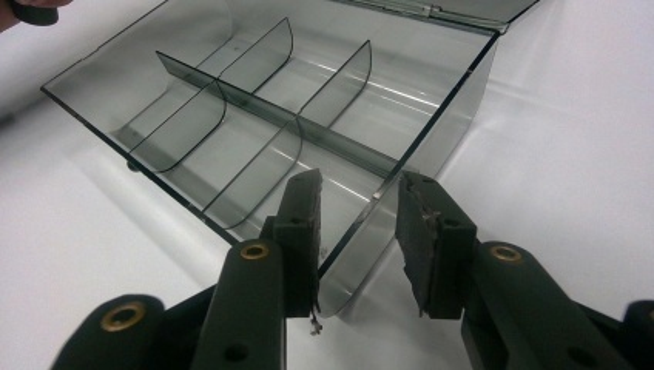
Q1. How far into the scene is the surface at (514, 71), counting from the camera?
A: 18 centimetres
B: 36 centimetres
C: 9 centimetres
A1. A: 18 centimetres

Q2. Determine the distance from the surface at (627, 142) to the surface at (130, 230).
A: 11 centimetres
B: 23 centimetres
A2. B: 23 centimetres

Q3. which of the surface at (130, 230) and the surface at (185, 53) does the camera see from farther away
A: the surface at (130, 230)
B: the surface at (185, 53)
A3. B: the surface at (185, 53)

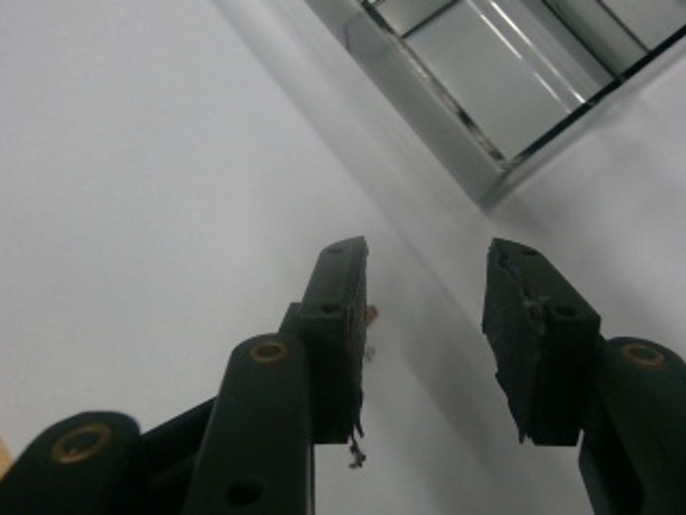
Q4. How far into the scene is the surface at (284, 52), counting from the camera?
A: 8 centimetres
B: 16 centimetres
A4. B: 16 centimetres

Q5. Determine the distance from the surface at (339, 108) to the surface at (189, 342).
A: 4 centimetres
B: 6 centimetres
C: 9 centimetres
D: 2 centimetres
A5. C: 9 centimetres

